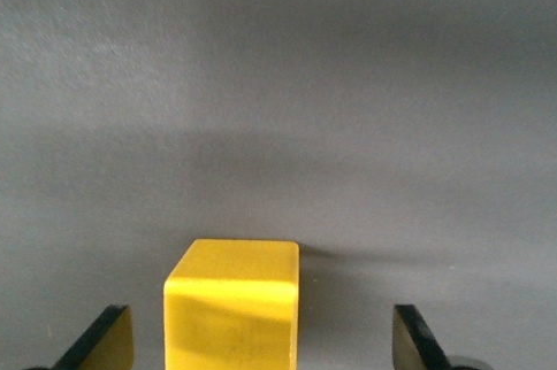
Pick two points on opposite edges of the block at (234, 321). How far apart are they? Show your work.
Actual size ~ 4.7 cm
Opposite edges: (165, 320), (297, 323)
Size in the image = sqrt((297 - 165)**2 + (323 - 320)**2) = 132 px
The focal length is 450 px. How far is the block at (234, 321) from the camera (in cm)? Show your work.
Depth = focal length * actual size / size in the image = 450 * 4.7 / 132 = 16.0 cm
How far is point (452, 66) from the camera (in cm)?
19.8
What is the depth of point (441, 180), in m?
0.205
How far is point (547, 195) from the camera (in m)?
0.205
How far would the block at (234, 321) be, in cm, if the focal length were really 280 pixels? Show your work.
Depth = focal length * actual size / size in the image = 280 * 4.7 / 132 = 10.0 cm
